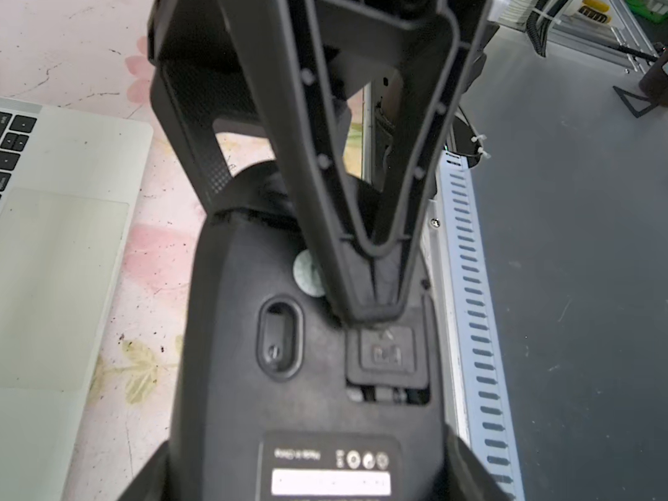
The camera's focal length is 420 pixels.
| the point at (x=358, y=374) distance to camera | 0.085 meters |
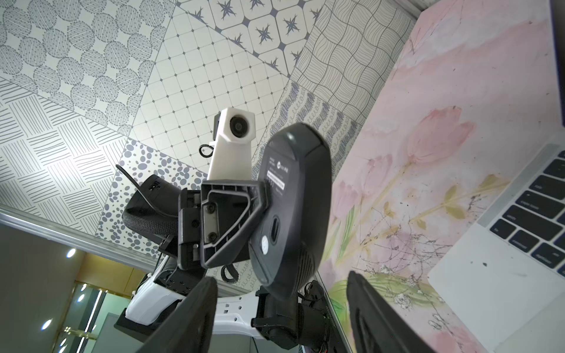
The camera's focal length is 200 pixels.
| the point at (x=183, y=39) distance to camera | 0.518 meters |
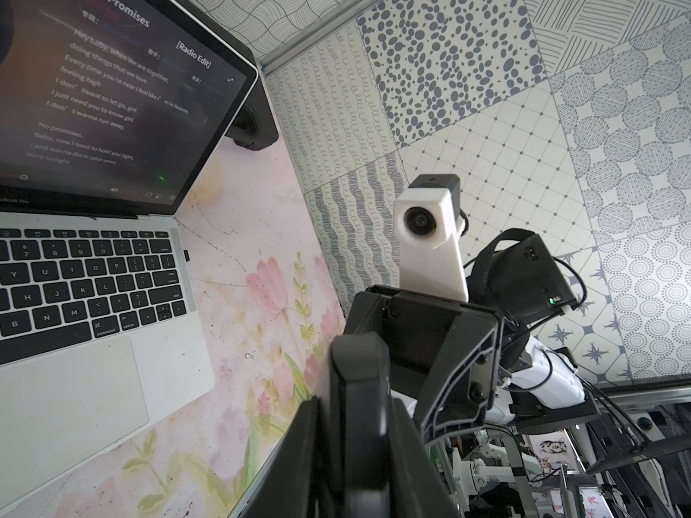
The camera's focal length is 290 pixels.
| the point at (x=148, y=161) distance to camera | 0.307 meters |
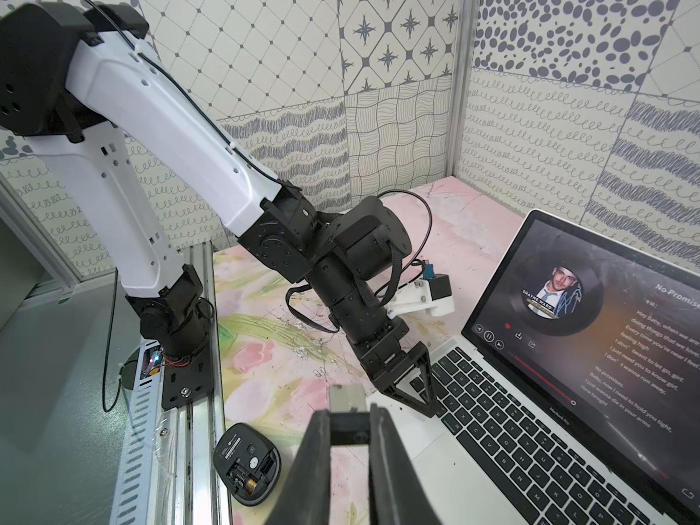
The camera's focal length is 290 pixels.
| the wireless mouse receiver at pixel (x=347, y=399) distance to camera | 0.098 meters |
